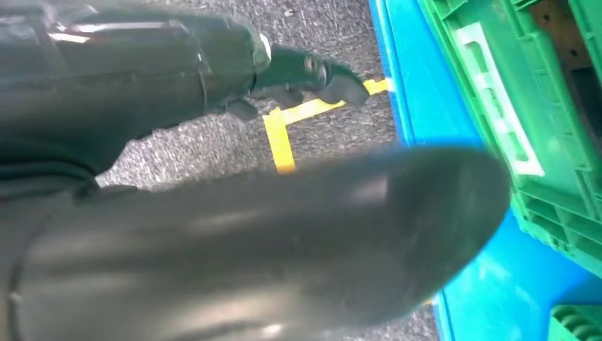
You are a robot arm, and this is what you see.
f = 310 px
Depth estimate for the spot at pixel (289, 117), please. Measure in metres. 0.651 metres
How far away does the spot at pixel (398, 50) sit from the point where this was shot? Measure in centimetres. 38.4 centimetres
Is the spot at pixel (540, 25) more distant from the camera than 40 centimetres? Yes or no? no
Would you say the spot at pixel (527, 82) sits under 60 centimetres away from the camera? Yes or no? yes
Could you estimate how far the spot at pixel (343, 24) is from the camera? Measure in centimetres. 62.4 centimetres
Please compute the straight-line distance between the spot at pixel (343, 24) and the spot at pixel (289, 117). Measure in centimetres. 21.9 centimetres
